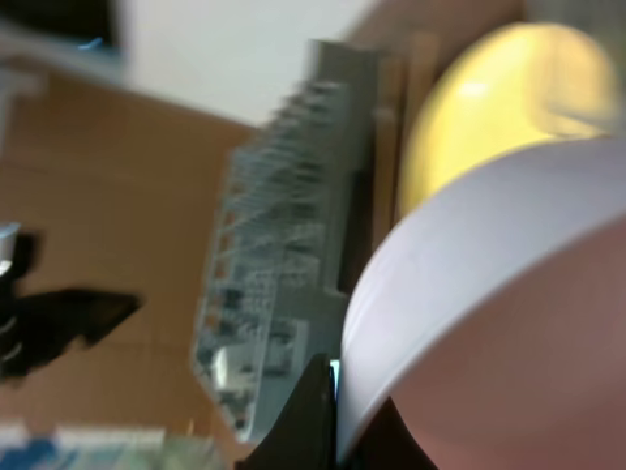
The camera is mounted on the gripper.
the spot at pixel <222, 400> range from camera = 58 cm
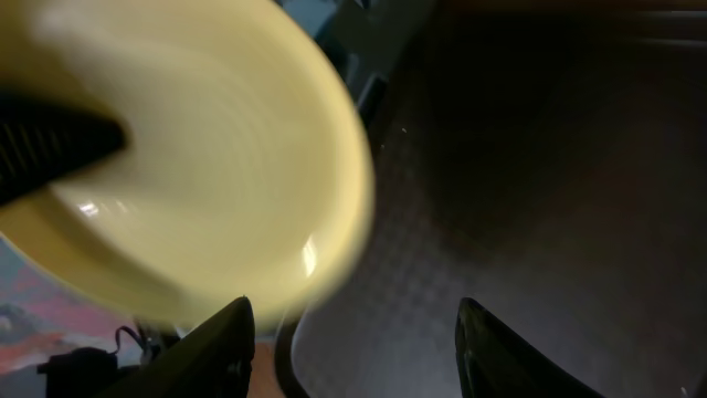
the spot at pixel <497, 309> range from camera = 26 cm
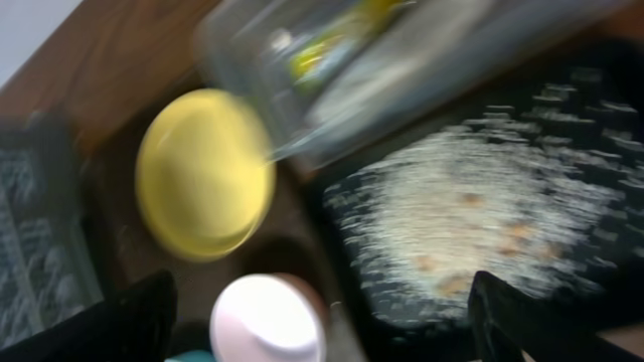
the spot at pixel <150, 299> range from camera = 8 cm
